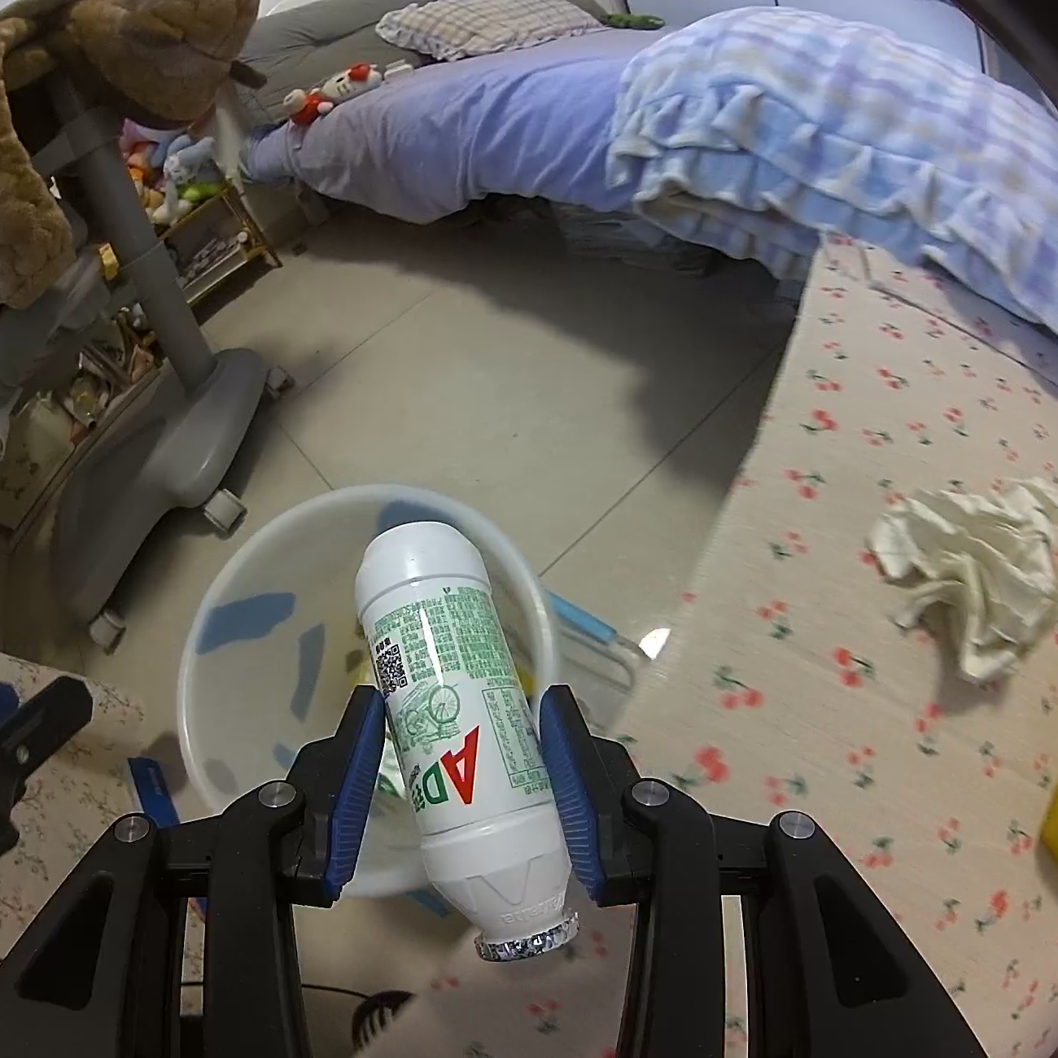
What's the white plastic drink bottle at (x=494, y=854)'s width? 3.1 cm, roughly.
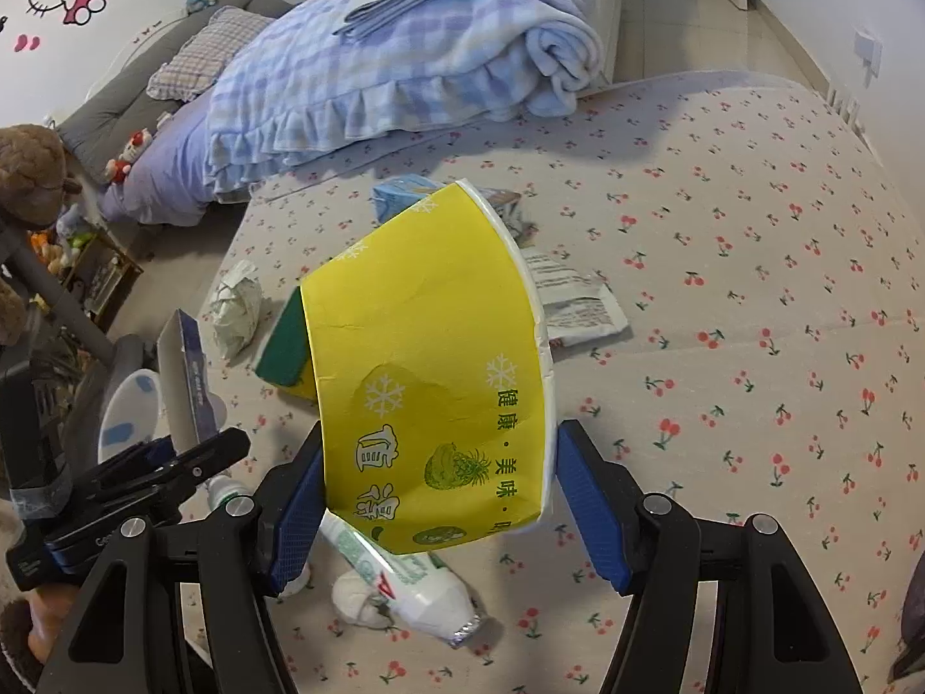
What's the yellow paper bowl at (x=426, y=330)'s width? 6.1 cm, roughly.
